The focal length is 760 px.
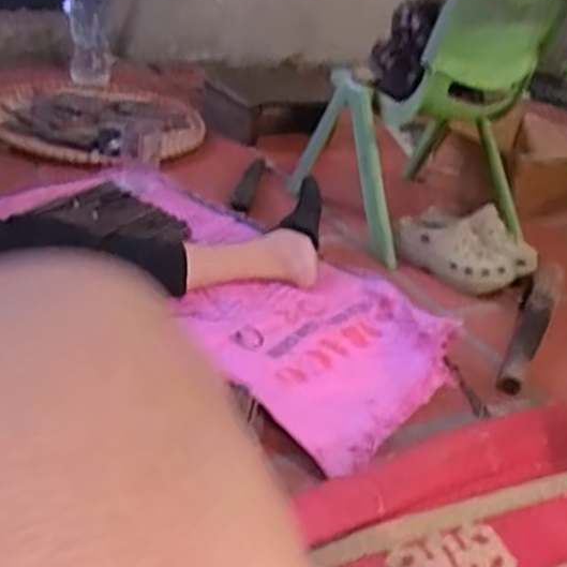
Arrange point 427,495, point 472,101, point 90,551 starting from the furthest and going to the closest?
point 472,101
point 427,495
point 90,551

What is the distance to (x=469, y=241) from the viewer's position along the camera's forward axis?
4.349 feet

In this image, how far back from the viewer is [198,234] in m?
1.357

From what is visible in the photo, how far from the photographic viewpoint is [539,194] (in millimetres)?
1583

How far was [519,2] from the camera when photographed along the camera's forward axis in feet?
4.036

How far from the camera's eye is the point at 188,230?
1.343 metres

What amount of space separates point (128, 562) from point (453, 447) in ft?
2.487

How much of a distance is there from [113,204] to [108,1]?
850 millimetres

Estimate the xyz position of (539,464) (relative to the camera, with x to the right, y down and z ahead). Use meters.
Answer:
(0.320, 0.226, 0.963)

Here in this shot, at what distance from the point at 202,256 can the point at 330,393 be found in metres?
0.306

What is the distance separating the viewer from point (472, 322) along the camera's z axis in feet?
4.093

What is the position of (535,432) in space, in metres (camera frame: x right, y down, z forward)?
(0.322, 0.191, 0.988)

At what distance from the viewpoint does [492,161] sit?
149.6 cm

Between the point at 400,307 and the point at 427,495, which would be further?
the point at 400,307

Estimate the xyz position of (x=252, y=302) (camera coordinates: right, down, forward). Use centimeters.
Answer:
(-4.7, 2.9, 114.5)

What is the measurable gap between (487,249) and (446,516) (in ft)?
1.900

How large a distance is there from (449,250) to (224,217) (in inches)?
15.64

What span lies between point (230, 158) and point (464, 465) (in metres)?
0.917

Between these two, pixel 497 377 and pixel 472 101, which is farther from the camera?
pixel 472 101

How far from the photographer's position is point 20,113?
5.475ft

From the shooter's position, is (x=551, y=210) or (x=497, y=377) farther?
(x=551, y=210)

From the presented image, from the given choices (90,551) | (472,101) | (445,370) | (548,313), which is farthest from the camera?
(472,101)

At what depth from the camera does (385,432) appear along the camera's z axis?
975mm
